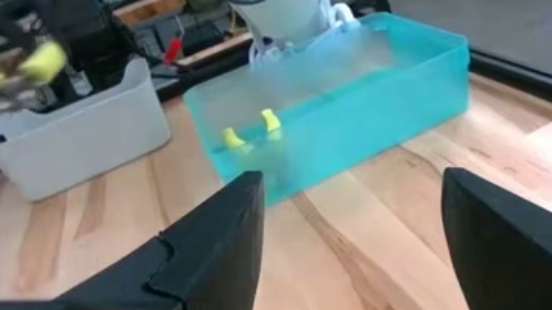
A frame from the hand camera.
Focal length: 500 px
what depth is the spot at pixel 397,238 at 351 millimeters.
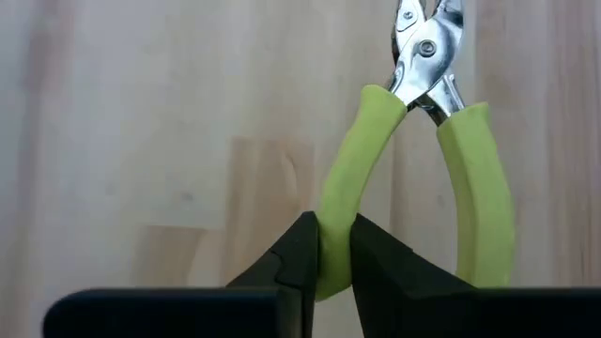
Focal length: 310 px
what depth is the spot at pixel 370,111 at 101 millimeters.
